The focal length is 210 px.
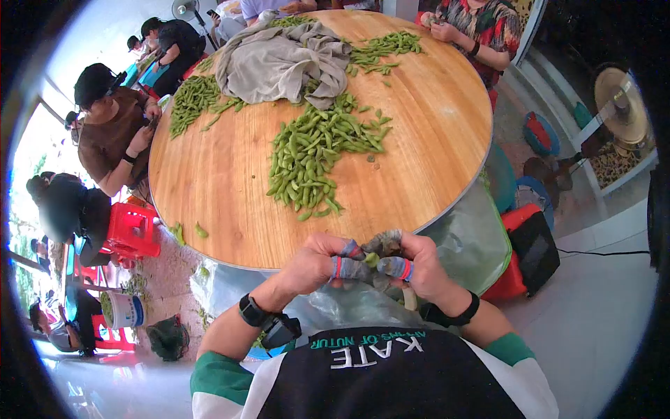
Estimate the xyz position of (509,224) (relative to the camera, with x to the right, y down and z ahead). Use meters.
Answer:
(0.556, 0.020, 0.524)

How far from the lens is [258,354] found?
0.292m

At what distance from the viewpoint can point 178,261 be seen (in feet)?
3.600

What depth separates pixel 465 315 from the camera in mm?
259

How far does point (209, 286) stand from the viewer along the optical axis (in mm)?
402

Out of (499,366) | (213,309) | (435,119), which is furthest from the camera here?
(435,119)

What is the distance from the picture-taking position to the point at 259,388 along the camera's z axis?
17.0cm

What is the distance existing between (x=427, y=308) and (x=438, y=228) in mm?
165

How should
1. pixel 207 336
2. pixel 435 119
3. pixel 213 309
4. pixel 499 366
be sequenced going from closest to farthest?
pixel 499 366 → pixel 207 336 → pixel 213 309 → pixel 435 119

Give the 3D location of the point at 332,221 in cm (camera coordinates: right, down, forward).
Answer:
(-0.9, 0.5, 37.3)

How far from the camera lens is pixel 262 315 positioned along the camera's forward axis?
10.25 inches

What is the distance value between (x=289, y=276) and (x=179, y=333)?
133.0 centimetres

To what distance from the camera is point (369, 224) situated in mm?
364

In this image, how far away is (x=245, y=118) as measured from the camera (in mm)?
460

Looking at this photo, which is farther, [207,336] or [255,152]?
[255,152]

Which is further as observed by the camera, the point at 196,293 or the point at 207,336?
the point at 196,293

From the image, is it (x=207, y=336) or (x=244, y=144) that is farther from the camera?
(x=244, y=144)

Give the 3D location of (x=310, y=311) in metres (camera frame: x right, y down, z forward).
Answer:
(-0.049, 0.174, 0.373)

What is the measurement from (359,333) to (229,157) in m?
0.440

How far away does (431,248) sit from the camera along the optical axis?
0.259m

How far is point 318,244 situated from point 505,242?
1.355 feet

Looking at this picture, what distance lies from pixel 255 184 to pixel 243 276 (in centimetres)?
19.6

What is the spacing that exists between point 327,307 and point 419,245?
21.0 centimetres
